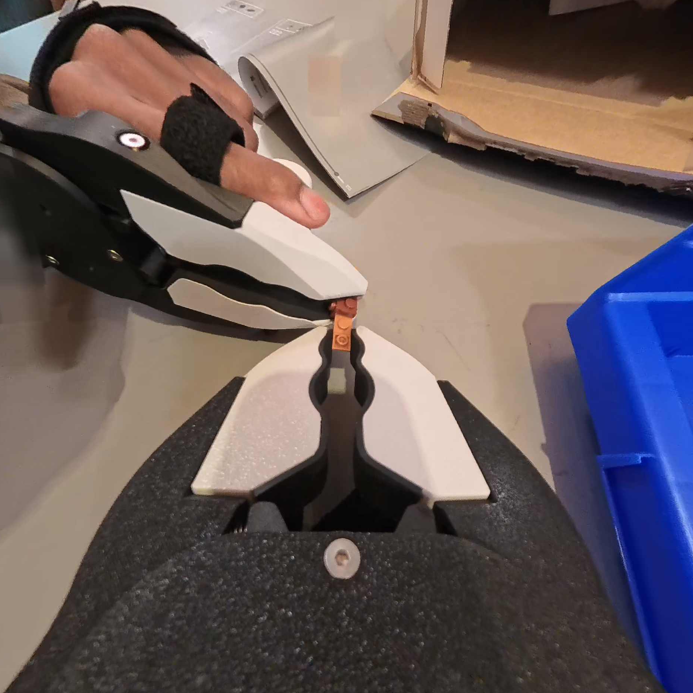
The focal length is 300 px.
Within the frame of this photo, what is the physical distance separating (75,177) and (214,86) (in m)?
0.09

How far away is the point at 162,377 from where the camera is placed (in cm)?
18.5

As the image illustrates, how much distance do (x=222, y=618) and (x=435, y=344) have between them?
6.12 inches

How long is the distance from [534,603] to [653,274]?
12.1 cm

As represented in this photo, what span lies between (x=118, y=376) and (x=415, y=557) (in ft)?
0.69

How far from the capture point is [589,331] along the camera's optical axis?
12.9cm

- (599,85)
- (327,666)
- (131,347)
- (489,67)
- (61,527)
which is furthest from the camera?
(489,67)

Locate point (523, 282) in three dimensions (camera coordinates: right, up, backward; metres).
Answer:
(0.107, 0.038, -0.185)

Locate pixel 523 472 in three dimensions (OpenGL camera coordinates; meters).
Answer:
(0.041, -0.029, -0.069)

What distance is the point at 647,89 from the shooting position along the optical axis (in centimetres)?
22.8

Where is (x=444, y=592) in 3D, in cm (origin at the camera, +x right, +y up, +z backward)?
(1.5, -3.8, -4.6)

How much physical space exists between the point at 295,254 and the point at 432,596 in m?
0.10

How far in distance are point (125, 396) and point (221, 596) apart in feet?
0.59

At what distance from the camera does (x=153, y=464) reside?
67 mm

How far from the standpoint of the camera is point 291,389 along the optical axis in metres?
0.09

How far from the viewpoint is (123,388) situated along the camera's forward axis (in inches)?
7.26

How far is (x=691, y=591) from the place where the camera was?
0.09 metres

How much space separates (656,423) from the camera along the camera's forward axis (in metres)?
0.10

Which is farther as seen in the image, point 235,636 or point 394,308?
point 394,308

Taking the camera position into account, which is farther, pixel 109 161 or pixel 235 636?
pixel 109 161

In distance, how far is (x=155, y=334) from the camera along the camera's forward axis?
0.647ft

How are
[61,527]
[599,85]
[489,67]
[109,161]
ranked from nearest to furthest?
[109,161], [61,527], [599,85], [489,67]
